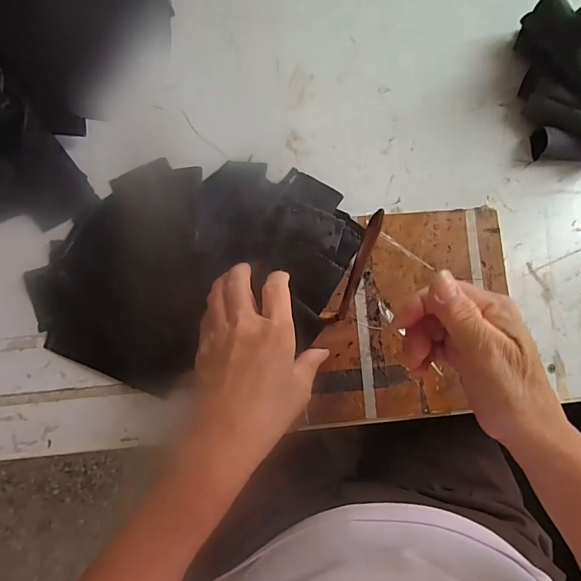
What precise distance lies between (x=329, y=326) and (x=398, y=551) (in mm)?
177

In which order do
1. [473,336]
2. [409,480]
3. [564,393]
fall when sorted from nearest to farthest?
[473,336] → [564,393] → [409,480]

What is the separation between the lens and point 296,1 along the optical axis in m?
0.42

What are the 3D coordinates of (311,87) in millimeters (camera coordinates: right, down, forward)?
(23, -197, 406)

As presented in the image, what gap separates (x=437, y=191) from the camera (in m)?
0.38

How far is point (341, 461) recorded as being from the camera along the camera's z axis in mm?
394

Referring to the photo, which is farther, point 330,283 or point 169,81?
point 169,81

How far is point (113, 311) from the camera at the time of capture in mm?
362

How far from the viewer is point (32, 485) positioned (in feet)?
3.64

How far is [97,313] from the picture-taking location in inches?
14.39

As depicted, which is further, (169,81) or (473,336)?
(169,81)

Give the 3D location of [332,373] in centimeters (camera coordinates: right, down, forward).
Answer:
(3.7, 7.1, 34.8)

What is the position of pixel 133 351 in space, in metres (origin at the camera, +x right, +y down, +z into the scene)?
(-0.128, 0.052, 0.359)

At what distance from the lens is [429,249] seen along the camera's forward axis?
1.187 ft

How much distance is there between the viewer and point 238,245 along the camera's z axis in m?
0.35

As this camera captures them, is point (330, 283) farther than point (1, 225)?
No

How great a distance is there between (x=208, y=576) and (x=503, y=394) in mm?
286

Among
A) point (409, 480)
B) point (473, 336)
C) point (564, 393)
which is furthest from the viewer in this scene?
point (409, 480)

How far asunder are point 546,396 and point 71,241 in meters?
0.39

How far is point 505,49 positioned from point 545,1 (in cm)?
4.8

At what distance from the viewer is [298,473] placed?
1.277ft

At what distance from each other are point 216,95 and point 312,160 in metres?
0.11

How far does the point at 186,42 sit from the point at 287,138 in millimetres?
136
